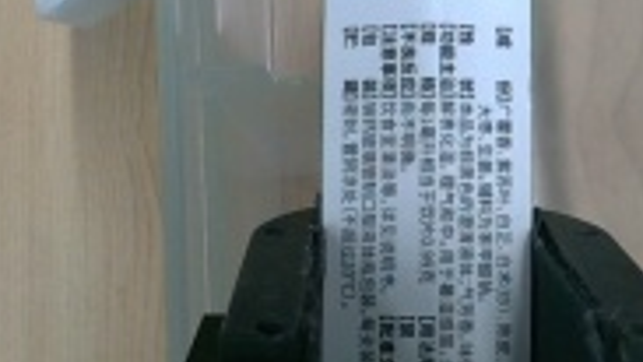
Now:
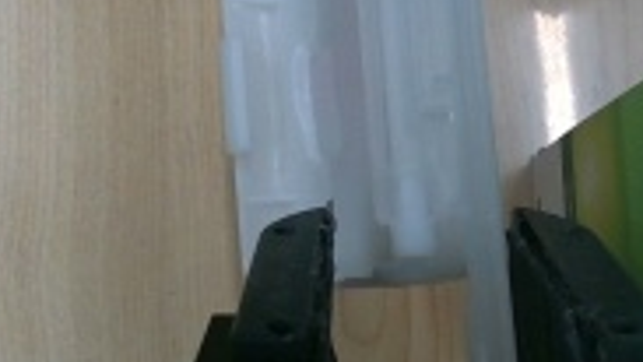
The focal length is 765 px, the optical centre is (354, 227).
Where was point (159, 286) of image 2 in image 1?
[36, 88]
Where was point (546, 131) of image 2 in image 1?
out of view
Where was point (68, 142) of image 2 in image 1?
out of view
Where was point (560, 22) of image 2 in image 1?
out of view
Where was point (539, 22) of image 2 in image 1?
out of view
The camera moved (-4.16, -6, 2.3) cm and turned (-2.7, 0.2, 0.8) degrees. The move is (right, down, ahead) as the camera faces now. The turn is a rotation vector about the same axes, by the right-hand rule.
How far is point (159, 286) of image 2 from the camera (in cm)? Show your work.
In image 1: (36, 88)
Lens distortion: small
Corrected for the turn = (36, 88) rotated by (2.7, -0.2, -0.8) degrees = (28, 55)
Parallax in y = 55 − 286 = -231 px
Pixels from centre = 55 − 227 = -172 px
Depth = (focal length × move down − pixels from centre × move ahead) / parallax = (765 × (-6) − (-172) × 2.3) / (-231) = (-4590 − (-395.6)) / (-231) = -4194.4 / (-231) = 18.2 cm
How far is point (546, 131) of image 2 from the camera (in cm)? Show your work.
In image 1: out of view, so can't triangulate
Depth by eye ≈ 17.8 cm
